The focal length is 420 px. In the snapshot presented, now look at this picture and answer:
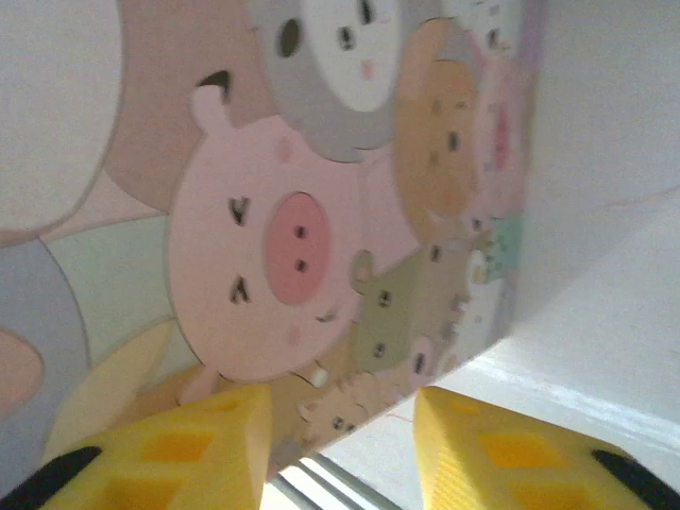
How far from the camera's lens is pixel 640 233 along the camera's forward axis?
0.179 meters

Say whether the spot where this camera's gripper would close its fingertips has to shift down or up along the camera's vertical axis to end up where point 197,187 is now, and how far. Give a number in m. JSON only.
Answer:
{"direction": "up", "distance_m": 0.048}

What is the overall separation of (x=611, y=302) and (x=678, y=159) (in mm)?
65

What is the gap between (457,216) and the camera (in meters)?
0.158

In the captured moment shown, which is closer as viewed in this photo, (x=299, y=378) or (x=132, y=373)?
(x=132, y=373)

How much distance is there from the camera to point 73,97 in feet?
0.225

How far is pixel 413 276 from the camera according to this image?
146 mm

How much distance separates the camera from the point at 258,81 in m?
0.092

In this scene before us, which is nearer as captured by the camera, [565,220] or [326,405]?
[326,405]

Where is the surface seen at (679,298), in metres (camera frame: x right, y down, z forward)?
(0.142, 0.018, 0.172)

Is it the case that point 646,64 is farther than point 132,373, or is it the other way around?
point 646,64

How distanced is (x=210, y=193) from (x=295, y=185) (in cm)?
2.4

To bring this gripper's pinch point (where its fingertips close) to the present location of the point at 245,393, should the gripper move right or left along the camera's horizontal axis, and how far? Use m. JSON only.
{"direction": "left", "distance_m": 0.020}

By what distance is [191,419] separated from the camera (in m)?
0.074

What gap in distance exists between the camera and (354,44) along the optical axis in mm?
110

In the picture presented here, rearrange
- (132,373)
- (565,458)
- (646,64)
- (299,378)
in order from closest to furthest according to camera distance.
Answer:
(565,458)
(132,373)
(299,378)
(646,64)

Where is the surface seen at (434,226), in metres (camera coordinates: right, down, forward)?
(0.034, -0.010, 0.147)

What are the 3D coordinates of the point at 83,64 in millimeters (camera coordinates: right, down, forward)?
(-42, -32, 68)

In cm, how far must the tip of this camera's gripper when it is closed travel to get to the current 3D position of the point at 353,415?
5.3

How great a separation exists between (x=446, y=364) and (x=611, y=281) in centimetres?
8.8

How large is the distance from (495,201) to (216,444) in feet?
0.507

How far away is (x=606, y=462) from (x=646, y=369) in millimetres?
156

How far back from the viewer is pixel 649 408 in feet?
0.600

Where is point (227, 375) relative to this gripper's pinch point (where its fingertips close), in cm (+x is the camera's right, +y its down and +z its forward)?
(-2.8, -0.4, 0.7)

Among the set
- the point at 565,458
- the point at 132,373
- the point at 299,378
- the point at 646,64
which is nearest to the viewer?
the point at 565,458

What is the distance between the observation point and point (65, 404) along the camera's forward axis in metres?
0.076

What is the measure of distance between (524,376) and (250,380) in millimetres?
170
